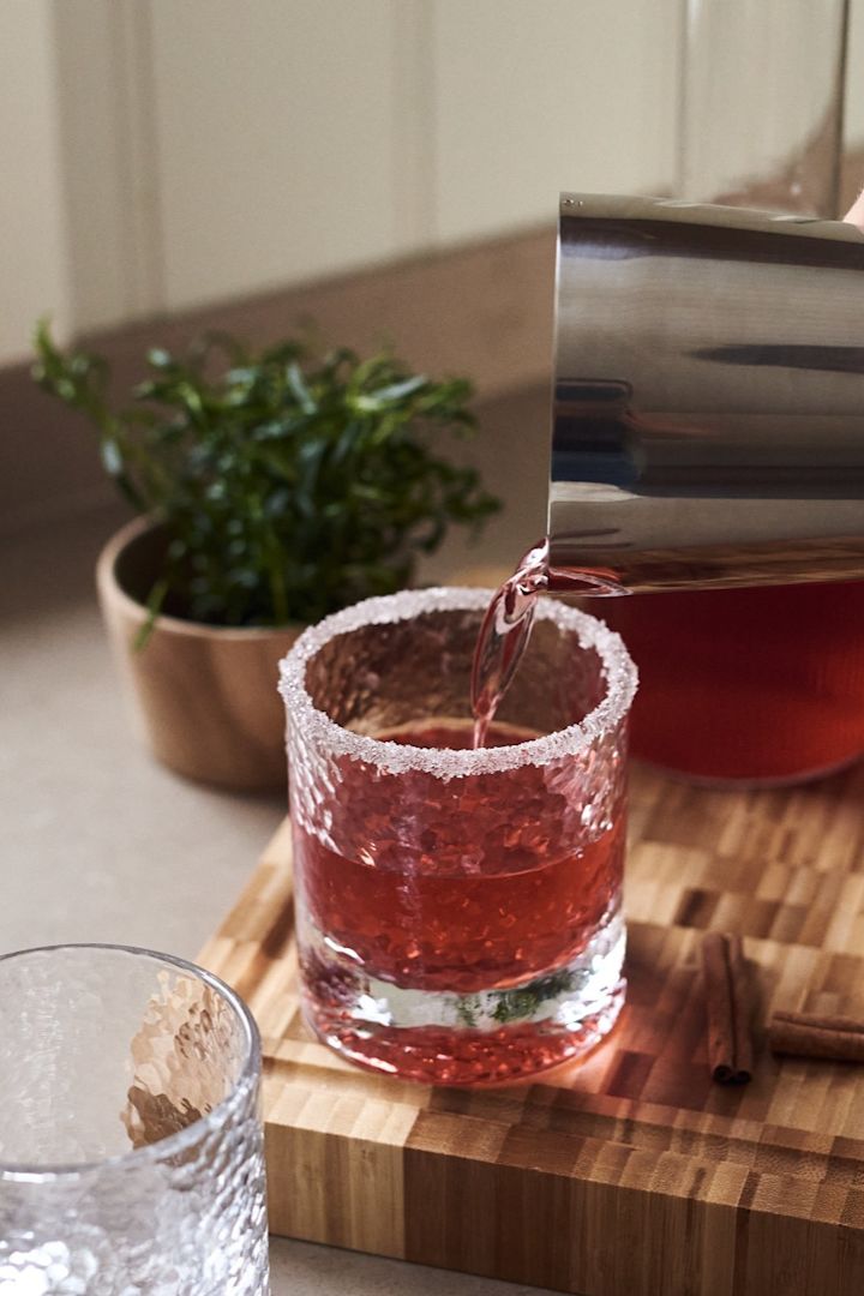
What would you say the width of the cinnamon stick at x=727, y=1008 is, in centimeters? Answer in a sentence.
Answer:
The real width of the cinnamon stick at x=727, y=1008 is roughly 1.1 cm.
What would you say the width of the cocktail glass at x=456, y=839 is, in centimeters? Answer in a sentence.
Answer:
The real width of the cocktail glass at x=456, y=839 is roughly 7.8 cm.
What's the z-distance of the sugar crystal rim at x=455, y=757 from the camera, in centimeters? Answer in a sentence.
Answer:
From the viewpoint of this photo, the sugar crystal rim at x=455, y=757 is 65.0 cm away.
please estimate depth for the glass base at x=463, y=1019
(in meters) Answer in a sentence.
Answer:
The camera sees the glass base at x=463, y=1019 at a depth of 0.678 m.
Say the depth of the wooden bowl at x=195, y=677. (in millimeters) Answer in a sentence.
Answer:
Relative to the camera, the wooden bowl at x=195, y=677 sits at a depth of 850 mm.
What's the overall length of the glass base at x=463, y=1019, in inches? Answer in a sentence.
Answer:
The physical length of the glass base at x=463, y=1019 comes to roughly 3.0 in.
